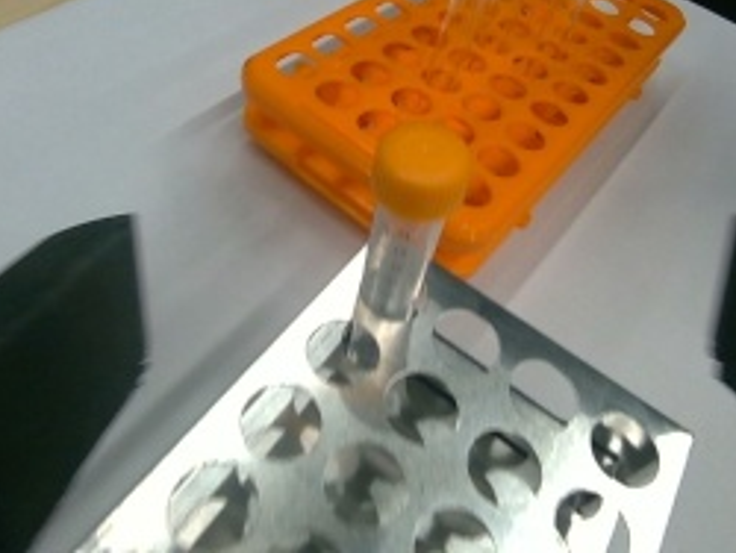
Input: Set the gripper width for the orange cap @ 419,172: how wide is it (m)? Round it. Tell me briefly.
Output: The estimated width of the orange cap @ 419,172 is 0.02 m.
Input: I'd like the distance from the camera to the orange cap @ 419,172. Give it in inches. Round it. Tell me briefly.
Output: The distance between the lens and the orange cap @ 419,172 is 5 in.
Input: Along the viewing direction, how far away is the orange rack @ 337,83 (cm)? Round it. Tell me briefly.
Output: Along the camera's viewing axis, the orange rack @ 337,83 is 27 cm out.
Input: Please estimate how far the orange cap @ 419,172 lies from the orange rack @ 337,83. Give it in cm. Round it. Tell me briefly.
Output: The Euclidean distance from the orange cap @ 419,172 to the orange rack @ 337,83 measures 14 cm.
